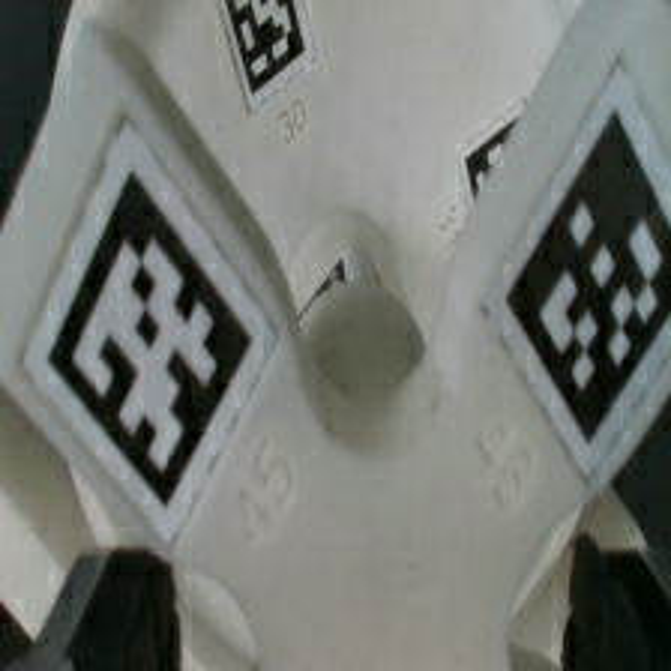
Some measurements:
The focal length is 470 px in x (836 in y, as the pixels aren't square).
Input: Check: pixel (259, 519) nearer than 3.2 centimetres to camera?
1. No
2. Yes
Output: 1.
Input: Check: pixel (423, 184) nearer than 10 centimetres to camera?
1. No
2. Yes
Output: 1.
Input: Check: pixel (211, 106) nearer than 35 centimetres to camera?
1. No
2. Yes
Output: 2.
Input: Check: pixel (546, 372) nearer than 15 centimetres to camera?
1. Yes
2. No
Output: 1.
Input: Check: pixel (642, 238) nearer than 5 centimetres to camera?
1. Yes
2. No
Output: 2.
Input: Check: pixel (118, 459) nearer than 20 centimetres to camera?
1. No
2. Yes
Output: 2.
